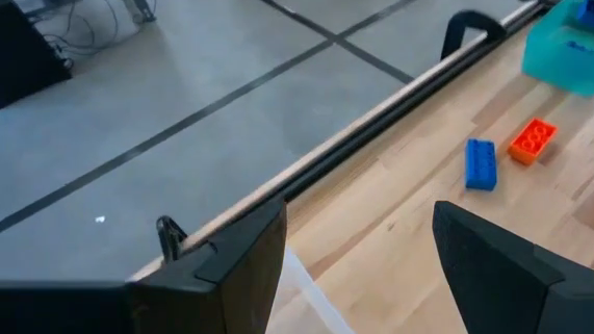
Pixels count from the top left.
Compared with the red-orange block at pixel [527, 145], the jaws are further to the left in the image.
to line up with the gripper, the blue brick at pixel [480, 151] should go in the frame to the left.
